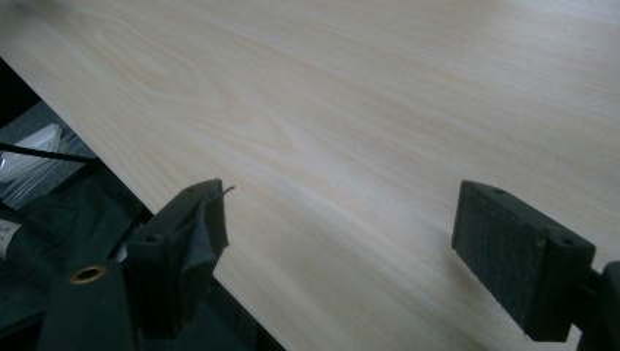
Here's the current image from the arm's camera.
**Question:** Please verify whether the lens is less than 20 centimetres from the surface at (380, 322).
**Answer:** Yes.

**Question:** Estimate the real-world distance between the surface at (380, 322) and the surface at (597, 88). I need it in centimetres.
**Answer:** Around 13.0 centimetres, point to point.

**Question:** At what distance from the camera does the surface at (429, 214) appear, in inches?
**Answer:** 4.9 inches or so.

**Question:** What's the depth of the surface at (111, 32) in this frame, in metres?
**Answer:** Maybe 0.240 metres.

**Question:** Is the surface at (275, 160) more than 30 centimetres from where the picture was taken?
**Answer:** No.

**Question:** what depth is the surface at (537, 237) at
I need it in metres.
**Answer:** Maybe 0.060 metres.

